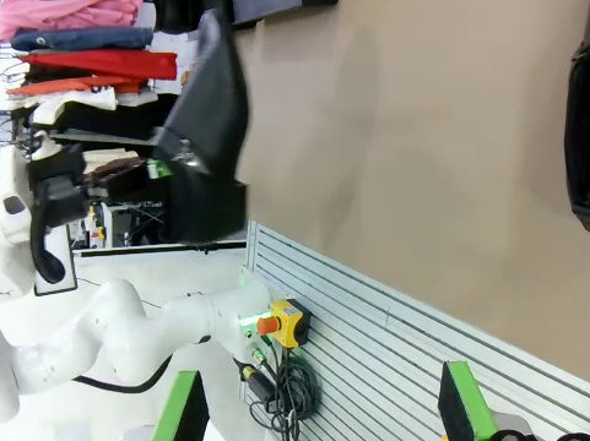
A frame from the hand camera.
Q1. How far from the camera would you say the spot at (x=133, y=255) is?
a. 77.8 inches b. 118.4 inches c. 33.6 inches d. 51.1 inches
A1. d. 51.1 inches

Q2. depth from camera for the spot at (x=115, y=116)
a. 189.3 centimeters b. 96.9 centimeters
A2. a. 189.3 centimeters

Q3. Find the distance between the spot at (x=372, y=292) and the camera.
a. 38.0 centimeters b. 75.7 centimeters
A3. b. 75.7 centimeters

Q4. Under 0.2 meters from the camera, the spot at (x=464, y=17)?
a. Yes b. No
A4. b. No

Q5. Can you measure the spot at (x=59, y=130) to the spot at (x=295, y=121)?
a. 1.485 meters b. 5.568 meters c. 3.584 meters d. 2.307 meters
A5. a. 1.485 meters

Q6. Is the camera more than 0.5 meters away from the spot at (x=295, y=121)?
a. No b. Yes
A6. b. Yes

